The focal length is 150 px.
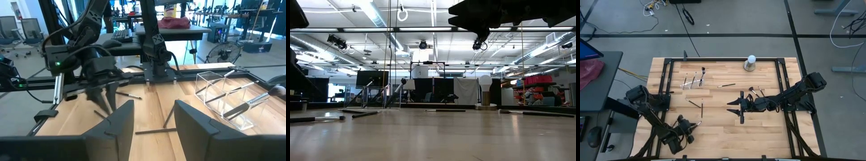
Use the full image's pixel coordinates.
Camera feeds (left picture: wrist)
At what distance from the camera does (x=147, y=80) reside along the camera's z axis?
561mm

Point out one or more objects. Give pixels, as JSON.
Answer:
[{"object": "clear holder", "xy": [224, 96]}]

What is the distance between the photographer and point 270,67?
2769 mm

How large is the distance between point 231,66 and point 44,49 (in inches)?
29.03

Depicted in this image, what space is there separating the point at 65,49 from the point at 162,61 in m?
0.328

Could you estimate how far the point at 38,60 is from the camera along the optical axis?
3543mm

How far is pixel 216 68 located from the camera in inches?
26.18

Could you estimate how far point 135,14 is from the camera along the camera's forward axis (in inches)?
130.31

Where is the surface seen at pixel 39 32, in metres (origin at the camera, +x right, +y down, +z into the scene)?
(-2.677, -1.276, 3.746)

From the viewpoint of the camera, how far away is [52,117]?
42.1 cm

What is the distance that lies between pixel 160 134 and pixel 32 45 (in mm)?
4562

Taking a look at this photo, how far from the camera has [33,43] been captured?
146.34 inches

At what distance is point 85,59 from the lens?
34.7 centimetres

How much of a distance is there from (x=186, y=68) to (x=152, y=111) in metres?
0.360

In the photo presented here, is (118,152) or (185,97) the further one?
(185,97)

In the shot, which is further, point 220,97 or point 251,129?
point 220,97

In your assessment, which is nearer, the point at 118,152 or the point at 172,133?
the point at 118,152

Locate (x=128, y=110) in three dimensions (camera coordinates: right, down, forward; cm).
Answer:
(-0.8, 1.7, 8.5)
